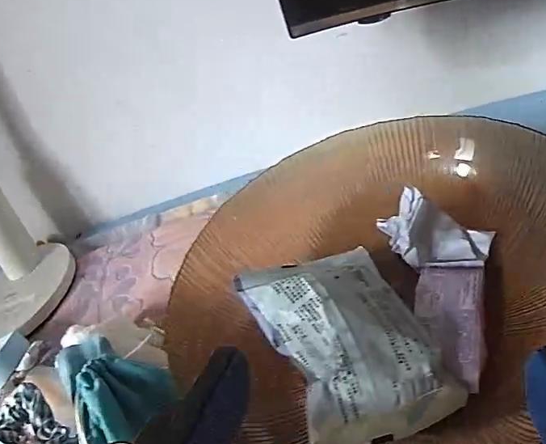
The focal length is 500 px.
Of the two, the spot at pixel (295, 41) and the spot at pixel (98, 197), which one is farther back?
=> the spot at pixel (98, 197)
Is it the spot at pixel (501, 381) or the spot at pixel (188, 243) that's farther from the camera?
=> the spot at pixel (188, 243)
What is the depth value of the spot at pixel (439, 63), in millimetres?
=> approx. 461 millimeters
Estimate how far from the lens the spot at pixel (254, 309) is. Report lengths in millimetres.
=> approx. 292 millimeters
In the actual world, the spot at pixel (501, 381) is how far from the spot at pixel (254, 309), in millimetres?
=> approx. 148 millimeters
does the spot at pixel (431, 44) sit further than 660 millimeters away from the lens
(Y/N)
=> N
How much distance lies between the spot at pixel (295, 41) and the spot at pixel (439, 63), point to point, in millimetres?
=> approx. 147 millimeters
